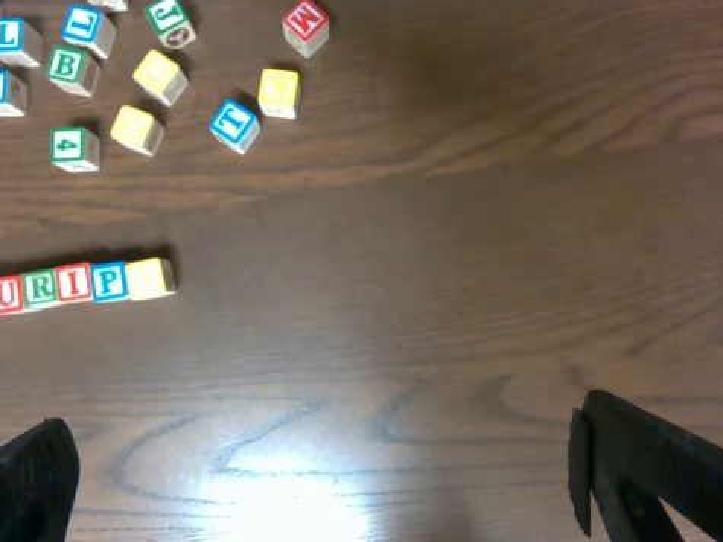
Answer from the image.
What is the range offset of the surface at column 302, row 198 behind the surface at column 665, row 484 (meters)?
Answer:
0.357m
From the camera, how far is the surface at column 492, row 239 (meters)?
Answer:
0.440m
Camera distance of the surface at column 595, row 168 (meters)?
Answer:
0.449m
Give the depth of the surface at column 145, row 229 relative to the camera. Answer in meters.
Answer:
0.425m
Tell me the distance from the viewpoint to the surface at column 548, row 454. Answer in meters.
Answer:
0.432m
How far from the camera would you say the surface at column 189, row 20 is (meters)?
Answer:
0.438m
